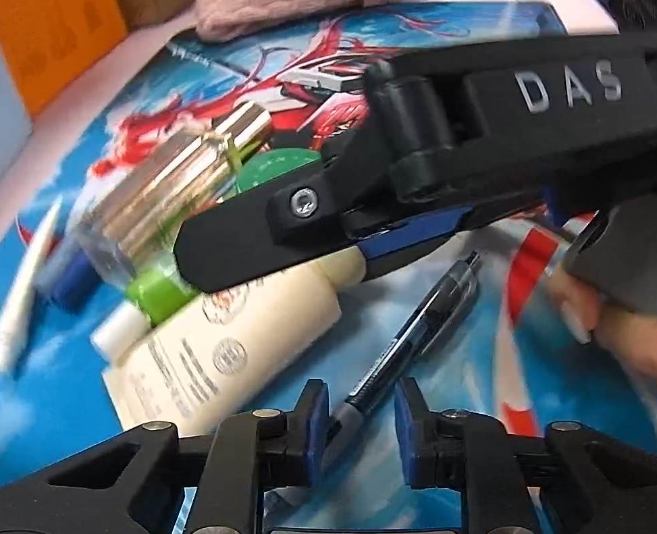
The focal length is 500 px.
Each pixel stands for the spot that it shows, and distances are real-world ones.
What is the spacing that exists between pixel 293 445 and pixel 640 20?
0.162 meters

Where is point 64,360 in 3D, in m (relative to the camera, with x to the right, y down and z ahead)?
(-0.127, 0.044, 0.215)

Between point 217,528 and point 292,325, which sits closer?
point 217,528

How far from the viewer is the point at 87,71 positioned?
0.486 meters

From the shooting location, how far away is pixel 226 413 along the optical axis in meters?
0.167

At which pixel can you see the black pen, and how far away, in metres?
(410, 336), 0.183 metres

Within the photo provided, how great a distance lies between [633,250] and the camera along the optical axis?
4.76 inches

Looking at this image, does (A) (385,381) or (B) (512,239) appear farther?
(B) (512,239)

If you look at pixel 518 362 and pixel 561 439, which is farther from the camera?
pixel 518 362

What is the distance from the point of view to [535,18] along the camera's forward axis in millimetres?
388

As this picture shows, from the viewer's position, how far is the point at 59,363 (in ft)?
0.704

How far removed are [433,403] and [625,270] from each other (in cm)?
8.3

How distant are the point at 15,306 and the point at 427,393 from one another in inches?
7.99

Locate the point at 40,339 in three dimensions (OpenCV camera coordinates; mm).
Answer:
(-148, 36, 226)

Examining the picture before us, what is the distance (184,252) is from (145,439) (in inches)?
1.64

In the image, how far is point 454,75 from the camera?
61 mm

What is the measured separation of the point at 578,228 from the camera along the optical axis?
0.689 feet

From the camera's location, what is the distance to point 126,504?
0.067 metres
